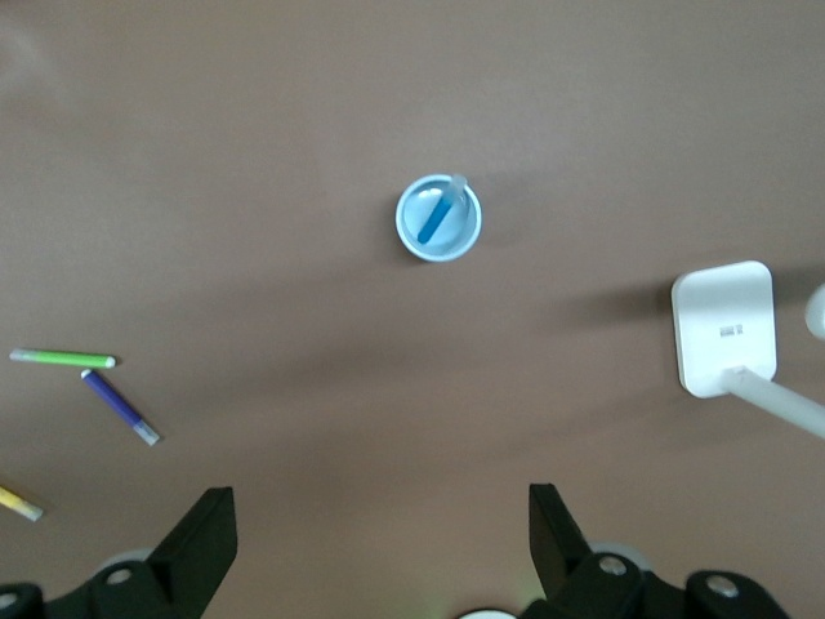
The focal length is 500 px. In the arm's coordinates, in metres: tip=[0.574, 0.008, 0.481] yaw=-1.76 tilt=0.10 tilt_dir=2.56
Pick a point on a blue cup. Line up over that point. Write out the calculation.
Blue cup: pixel (438, 219)
Spot straight below the gripper: (416, 281)
Offset right in the image ~ 0.027 m
Offset up in the image ~ 0.078 m
Image right, in the arm's axes = (cos(yaw), sin(yaw)) = (cos(-1.76), sin(-1.76)) = (-0.188, -0.982)
Image up, in the arm's axes = (-sin(yaw), cos(yaw)) = (0.982, -0.188)
Move = offset right * image right + offset up * image up = 0.027 * (-0.188, -0.982) + 0.078 * (0.982, -0.188) = (0.072, -0.041) m
Goal = tip + move = (0.574, 0.008) + (0.072, -0.041) = (0.646, -0.033) m
Distance to move = sqrt(0.072**2 + (-0.041)**2) = 0.083 m
Already lined up (within 0.02 m)? 0.083 >= 0.02, so no
